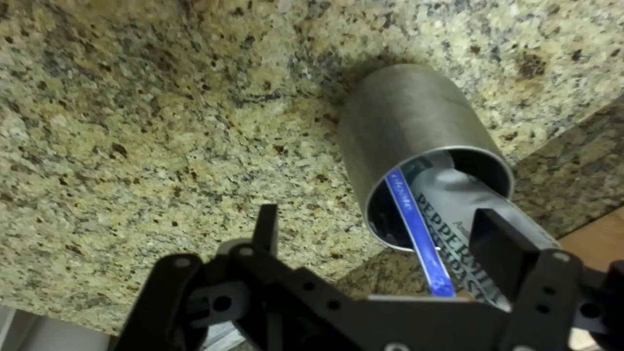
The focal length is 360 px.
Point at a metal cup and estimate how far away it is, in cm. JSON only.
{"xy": [408, 118], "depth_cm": 19.9}
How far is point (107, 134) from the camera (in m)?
0.276
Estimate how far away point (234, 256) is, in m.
0.112
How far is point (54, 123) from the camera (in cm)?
26.6
